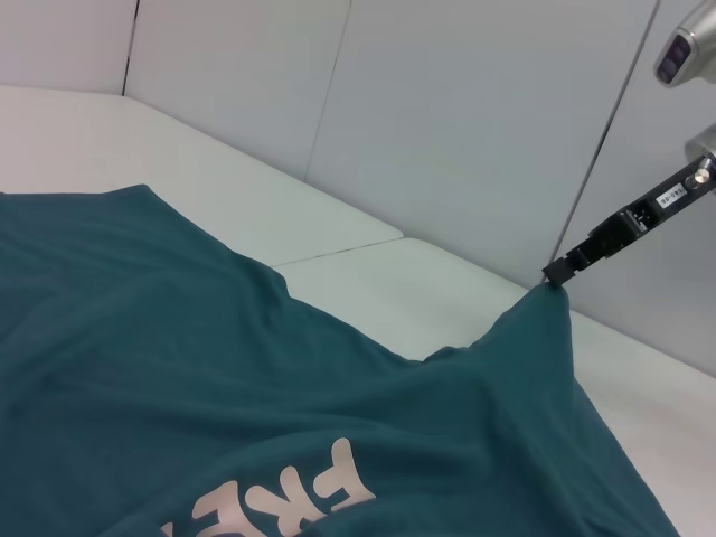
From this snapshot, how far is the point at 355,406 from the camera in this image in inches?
18.34

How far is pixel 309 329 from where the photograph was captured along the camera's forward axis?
0.558 metres

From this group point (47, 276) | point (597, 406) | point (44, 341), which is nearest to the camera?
point (44, 341)

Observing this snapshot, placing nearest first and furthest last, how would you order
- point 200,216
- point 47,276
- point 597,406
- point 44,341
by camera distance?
point 44,341 < point 47,276 < point 597,406 < point 200,216

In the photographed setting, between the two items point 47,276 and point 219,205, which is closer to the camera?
point 47,276

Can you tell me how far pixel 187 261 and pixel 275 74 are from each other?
49.3 cm

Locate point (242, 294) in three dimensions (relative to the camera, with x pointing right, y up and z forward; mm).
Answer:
(-93, -19, 583)

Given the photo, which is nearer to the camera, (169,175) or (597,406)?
(597,406)

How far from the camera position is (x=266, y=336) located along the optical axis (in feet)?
1.731

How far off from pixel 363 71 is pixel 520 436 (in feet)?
2.050

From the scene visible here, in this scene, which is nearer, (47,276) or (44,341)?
(44,341)

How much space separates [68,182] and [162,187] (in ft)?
0.359

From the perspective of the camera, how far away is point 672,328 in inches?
30.55

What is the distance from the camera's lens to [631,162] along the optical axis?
2.551 feet

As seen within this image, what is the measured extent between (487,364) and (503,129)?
1.398ft

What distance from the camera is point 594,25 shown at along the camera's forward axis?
0.778 meters

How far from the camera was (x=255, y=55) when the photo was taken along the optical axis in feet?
3.381

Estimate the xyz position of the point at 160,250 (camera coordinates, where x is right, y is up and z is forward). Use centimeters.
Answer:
(-17.3, 2.1, 62.2)

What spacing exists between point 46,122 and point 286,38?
0.351 metres

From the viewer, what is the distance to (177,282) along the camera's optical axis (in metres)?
0.571

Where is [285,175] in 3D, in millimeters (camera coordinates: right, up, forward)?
(-98, 146, 1018)

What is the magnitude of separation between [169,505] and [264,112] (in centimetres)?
79.0

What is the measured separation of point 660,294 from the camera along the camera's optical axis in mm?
779
